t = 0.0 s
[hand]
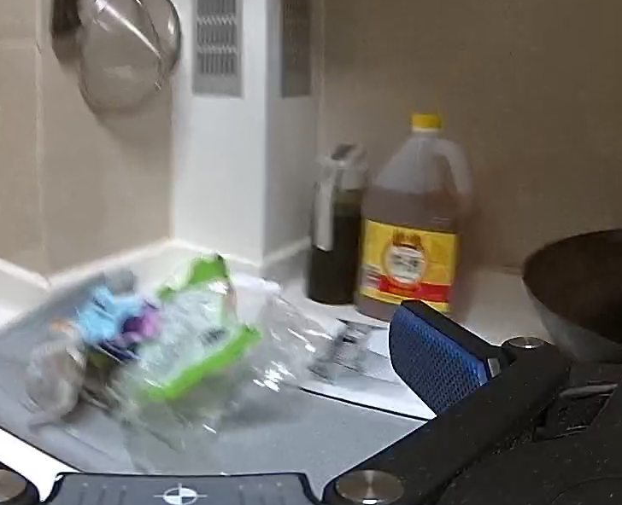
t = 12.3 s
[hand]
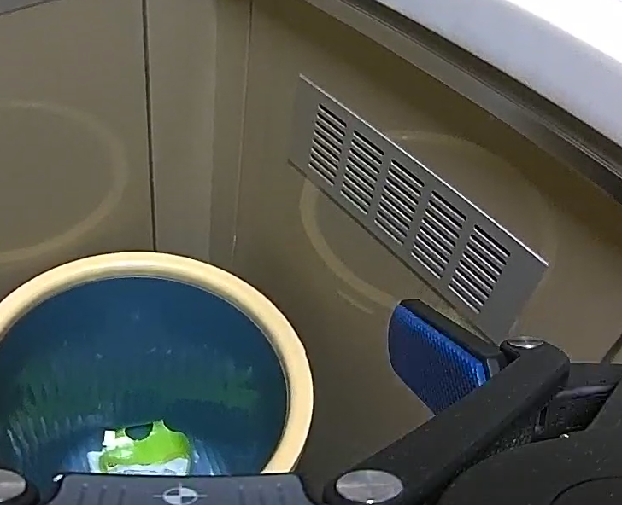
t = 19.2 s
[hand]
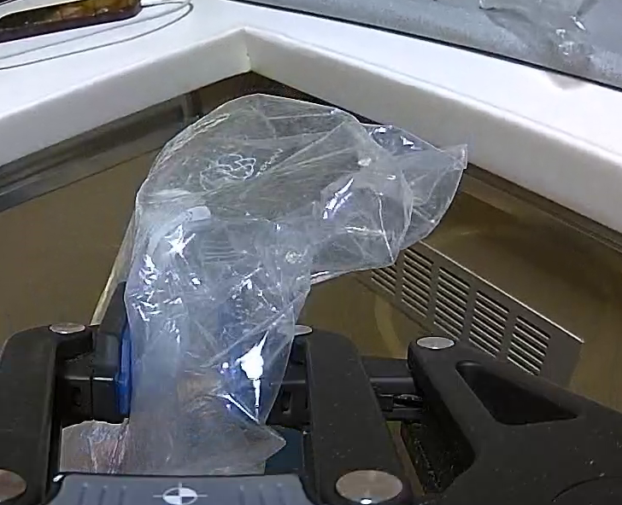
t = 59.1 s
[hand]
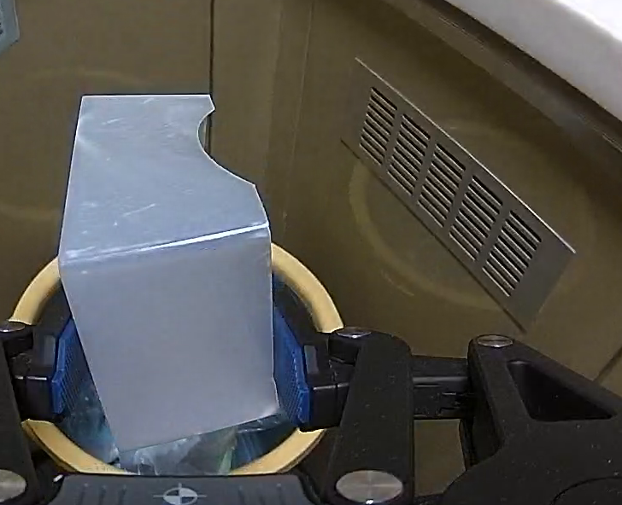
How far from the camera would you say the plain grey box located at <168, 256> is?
3.9 inches.
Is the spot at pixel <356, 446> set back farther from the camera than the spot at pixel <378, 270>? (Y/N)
N
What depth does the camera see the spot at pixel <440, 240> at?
It's about 18.5 inches away.
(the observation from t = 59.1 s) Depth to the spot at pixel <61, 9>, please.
It's about 16.1 inches away.
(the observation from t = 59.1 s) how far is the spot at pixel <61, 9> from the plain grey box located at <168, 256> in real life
I get 15.3 inches.
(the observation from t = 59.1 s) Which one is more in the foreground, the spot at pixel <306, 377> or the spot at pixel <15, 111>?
Should be the spot at pixel <306, 377>.
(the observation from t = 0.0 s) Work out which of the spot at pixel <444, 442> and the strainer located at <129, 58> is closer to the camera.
The spot at pixel <444, 442> is the nearer one.
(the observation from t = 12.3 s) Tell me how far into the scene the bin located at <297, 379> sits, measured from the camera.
Close to 19.8 inches.
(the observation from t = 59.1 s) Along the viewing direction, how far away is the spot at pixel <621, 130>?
It's roughly 12.0 inches from the lens.
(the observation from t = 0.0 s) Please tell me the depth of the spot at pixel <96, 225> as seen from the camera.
29.3 inches, roughly.
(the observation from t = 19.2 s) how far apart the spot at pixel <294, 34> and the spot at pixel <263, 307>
15.6 inches
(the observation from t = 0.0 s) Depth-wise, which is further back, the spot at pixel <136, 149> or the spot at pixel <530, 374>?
Looks like the spot at pixel <136, 149>.
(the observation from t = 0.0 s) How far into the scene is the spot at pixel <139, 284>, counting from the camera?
About 31.5 inches from the camera.
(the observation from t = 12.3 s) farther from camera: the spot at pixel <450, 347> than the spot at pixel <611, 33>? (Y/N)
N
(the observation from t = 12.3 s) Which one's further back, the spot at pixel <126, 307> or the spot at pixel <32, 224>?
The more distant is the spot at pixel <126, 307>.
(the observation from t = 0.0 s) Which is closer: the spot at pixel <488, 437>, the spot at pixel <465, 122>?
Pretty sure it's the spot at pixel <488, 437>.
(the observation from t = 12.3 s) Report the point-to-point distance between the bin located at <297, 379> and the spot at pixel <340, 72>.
It comes to 9.4 inches.
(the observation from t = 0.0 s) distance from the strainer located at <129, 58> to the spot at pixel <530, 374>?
About 26.7 inches apart.
